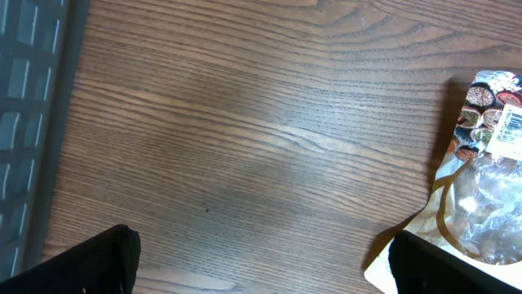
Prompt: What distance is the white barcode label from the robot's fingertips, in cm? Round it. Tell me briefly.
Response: Distance is 22 cm.

